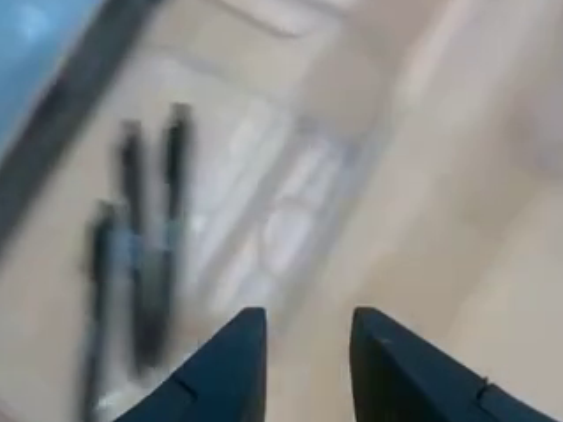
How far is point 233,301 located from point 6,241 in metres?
0.138

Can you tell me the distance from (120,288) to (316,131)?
5.51 inches

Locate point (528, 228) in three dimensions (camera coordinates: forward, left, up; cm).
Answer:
(30.7, -13.0, -1.0)

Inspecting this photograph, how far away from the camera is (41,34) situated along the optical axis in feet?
1.106

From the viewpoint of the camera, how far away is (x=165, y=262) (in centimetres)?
31.4

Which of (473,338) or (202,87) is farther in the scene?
(202,87)

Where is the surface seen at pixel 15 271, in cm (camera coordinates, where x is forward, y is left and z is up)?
(32.0, 15.3, -3.4)

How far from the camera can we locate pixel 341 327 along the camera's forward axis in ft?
0.997

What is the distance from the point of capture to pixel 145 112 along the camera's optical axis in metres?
0.335

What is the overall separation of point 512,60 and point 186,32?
187mm

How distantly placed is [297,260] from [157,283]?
0.255 ft

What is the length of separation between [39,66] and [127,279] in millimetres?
136

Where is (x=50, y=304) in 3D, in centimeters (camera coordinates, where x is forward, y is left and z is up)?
(31.5, 13.1, -5.3)

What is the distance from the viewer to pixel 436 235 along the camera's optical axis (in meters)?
0.310

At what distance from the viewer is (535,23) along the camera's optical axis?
0.327m

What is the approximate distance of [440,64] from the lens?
1.074ft

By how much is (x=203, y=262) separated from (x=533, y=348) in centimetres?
17.9

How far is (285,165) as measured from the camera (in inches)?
12.72

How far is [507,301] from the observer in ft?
0.985

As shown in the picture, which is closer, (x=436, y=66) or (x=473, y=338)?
(x=473, y=338)

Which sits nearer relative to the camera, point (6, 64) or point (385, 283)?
point (385, 283)
